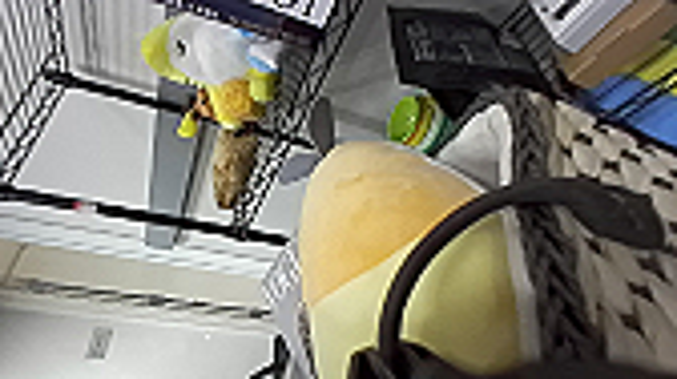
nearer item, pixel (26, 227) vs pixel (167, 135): pixel (167, 135)
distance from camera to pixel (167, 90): 0.722 m
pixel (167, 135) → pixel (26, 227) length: 0.812 m
